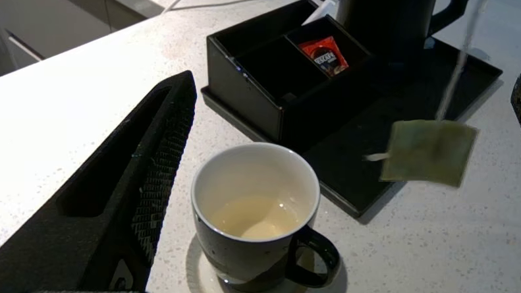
Would you say the black compartment box at (294, 101) is narrower than 30 centimeters? Write 1 for yes and 0 for no.

1

In camera terms, the target is the black tray at (353, 186): what left/right, up/down and forward/back move should the black compartment box at (294, 101) make to get there? [cm] Positive means right and up and forward.

[6.0, -8.6, 0.2]

